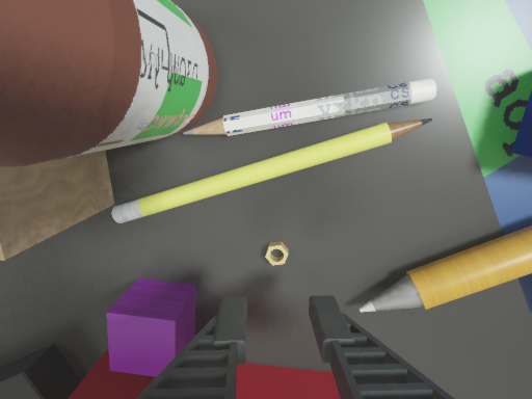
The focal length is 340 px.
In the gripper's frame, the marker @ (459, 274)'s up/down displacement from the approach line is 0.1 inches up.
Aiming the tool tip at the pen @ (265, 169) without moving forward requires 0.1 inches left and 1.8 inches up.
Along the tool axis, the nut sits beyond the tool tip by 1.6 inches.
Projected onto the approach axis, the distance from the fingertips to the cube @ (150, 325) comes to 0.8 inches.
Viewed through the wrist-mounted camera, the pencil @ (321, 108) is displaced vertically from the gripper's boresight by 2.8 inches up.
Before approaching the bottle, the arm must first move 1.5 inches left and 3.0 inches up.
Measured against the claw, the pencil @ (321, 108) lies right.
